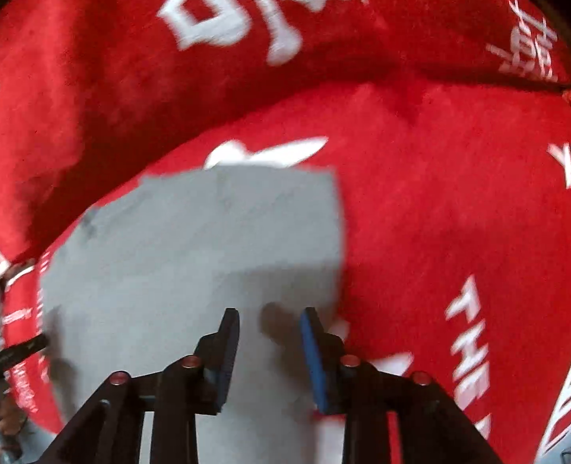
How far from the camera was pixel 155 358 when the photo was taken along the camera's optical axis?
172mm

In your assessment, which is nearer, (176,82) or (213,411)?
(213,411)

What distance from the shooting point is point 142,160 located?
0.265 metres

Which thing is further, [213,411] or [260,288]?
[260,288]

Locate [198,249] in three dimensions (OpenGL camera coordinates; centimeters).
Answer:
(-7.6, -1.5, -20.2)

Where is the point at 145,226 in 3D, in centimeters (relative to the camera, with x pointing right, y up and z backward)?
(-15.1, 0.8, -23.2)

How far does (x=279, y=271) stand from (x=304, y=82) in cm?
19.6

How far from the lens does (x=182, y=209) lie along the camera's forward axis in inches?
8.86

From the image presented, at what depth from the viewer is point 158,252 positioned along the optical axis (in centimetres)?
21.3

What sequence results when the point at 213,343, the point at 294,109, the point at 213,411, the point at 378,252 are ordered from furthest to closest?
the point at 294,109
the point at 378,252
the point at 213,343
the point at 213,411

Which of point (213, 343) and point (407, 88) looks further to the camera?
point (407, 88)

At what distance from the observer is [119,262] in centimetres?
22.5

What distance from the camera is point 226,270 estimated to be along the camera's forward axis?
0.616 ft

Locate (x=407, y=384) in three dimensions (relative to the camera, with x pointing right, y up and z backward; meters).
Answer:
(0.044, -0.051, -0.064)

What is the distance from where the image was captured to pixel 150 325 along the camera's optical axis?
0.186 metres

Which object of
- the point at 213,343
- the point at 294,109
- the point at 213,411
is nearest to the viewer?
the point at 213,411

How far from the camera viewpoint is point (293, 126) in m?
0.228

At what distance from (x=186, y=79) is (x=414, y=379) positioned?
0.879ft

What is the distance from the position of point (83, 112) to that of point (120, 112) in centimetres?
4.4

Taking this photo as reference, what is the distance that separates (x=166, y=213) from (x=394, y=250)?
0.214 m

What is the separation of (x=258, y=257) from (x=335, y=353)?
11.2 centimetres

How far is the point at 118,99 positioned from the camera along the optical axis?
0.562 feet

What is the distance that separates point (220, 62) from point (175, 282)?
0.206m
